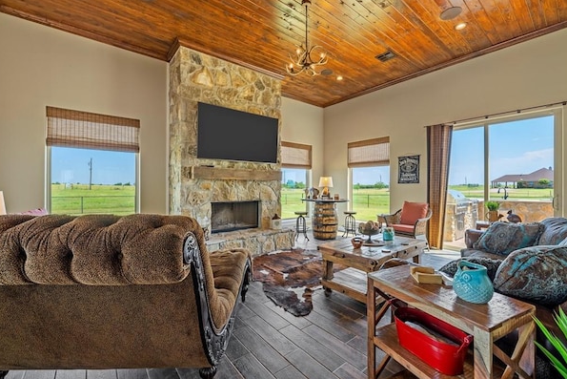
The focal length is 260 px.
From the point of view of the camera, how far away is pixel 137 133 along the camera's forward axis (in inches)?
164

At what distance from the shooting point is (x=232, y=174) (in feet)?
14.2

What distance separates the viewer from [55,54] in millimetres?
3508

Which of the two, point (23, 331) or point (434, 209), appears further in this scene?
point (434, 209)

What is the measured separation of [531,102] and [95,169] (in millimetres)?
6524

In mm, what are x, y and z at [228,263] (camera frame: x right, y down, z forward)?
(-472, 627, 2206)

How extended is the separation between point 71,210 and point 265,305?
329 cm

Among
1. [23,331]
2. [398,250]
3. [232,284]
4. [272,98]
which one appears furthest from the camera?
[272,98]

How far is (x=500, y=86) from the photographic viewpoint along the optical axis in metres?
3.90

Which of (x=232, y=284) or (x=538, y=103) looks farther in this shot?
(x=538, y=103)

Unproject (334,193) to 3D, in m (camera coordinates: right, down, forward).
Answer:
(1.32, 0.09, 6.65)

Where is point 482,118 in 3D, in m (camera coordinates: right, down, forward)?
(3.26, -1.16, 4.12)

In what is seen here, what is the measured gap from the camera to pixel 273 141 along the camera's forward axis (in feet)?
16.1

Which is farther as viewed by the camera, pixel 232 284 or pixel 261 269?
pixel 261 269

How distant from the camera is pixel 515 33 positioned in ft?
11.6

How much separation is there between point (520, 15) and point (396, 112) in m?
2.25

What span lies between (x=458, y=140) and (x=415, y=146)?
2.33 ft

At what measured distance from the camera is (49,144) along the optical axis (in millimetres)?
3534

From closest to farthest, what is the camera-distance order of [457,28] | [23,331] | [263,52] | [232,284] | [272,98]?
[23,331], [232,284], [457,28], [263,52], [272,98]

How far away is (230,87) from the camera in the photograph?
14.5 feet

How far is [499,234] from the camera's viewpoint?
2.73 m

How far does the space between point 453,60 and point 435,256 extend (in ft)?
10.9

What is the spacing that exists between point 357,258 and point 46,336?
2.16 meters
